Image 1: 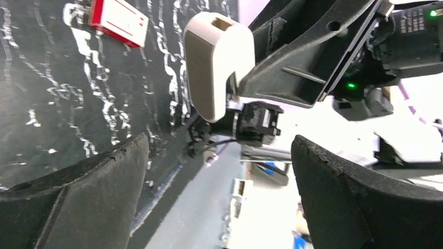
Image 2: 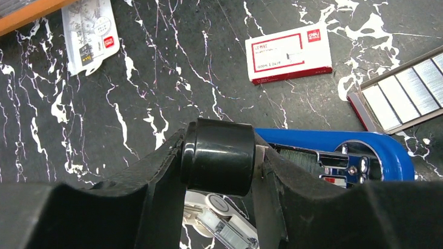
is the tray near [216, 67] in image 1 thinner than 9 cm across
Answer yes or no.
yes
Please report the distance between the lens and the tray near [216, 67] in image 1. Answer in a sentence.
The estimated depth of the tray near [216, 67] in image 1 from the camera is 13.8 cm.
